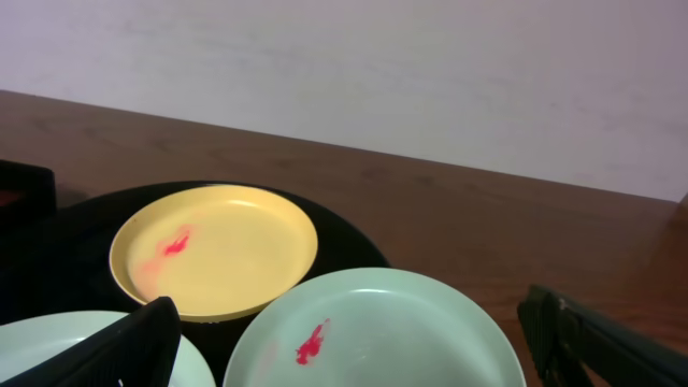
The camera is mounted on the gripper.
**Question:** If an object at the centre and the yellow plate at pixel x=215, y=247 were listed from right to left, would the yellow plate at pixel x=215, y=247 be listed before or after the centre object? Return JSON.
**Answer:** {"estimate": "after"}

**Question:** Should the camera pan left to bring the yellow plate at pixel x=215, y=247 to the centre of the shot? Return JSON.
**Answer:** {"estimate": "yes"}

